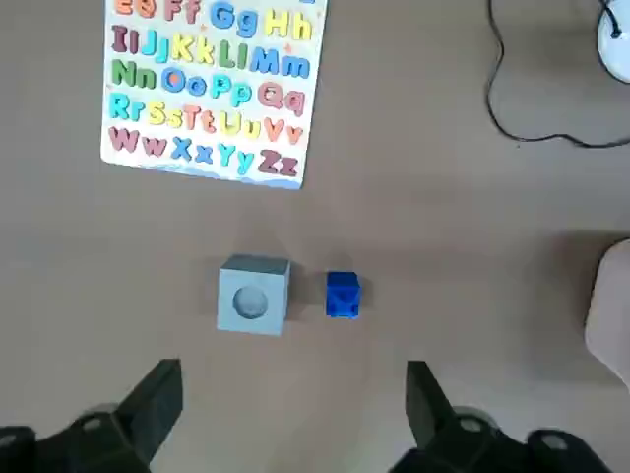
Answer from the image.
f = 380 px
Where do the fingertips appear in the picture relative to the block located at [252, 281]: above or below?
below
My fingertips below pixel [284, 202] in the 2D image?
yes
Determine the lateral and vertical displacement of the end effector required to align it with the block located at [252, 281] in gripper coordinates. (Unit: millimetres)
86 millimetres left; 50 millimetres down
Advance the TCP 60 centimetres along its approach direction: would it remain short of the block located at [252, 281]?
no
